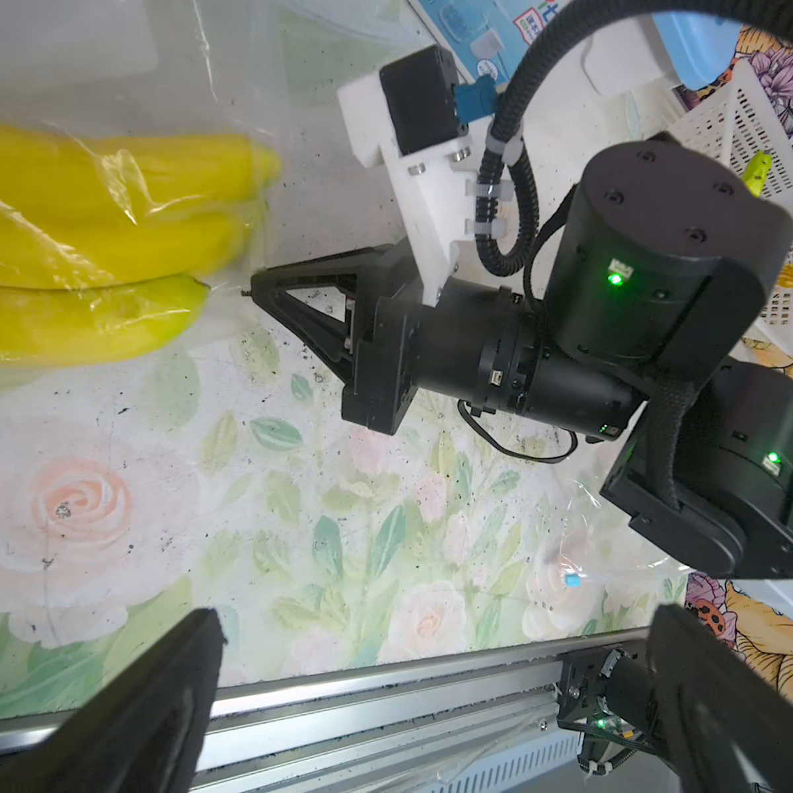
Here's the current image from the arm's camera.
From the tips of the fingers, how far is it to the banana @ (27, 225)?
8.8in
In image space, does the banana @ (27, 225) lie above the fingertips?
yes
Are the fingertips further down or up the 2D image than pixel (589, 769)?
up
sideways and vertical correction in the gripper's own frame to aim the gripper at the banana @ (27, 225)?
6.8in to the left, then 2.3in up
